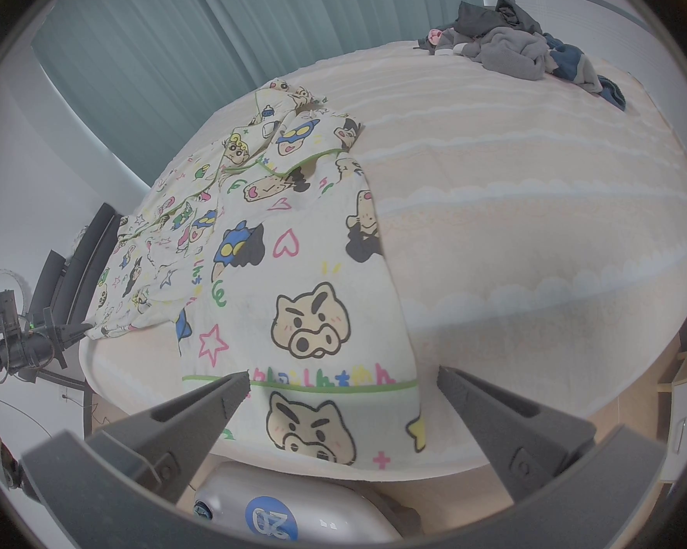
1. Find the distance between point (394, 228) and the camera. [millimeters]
Approximately 125 mm.
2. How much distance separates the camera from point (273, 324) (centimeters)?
Approximately 11.3 cm.
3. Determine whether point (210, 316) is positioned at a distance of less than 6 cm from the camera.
Nope.
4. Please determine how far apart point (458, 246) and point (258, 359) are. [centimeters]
Approximately 13.4 cm.
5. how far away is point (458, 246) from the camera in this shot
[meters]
Approximately 0.106 m.
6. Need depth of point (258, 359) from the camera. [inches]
Approximately 4.2 in.
